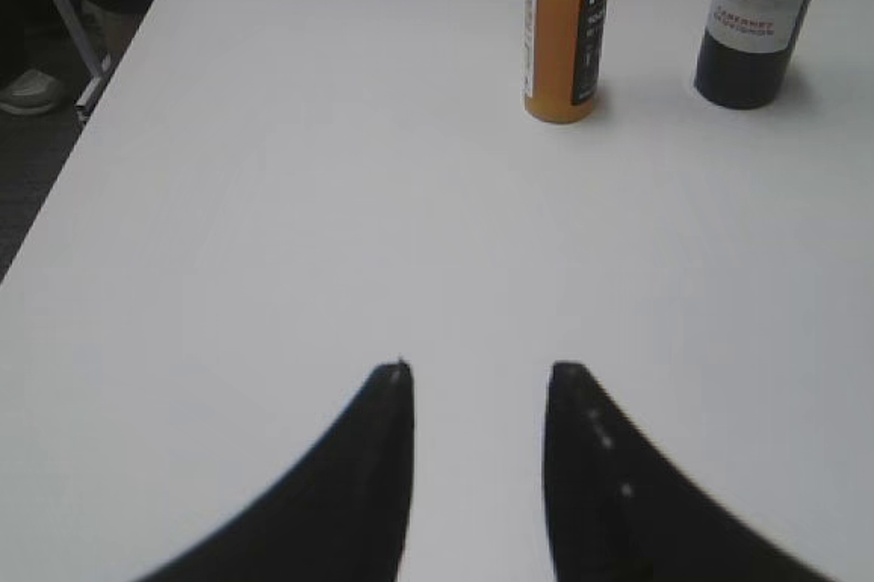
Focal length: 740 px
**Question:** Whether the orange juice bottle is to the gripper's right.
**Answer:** Yes.

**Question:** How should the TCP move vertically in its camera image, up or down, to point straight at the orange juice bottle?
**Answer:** Go up.

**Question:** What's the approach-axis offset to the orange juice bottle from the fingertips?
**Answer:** I'd say 14.2 in.

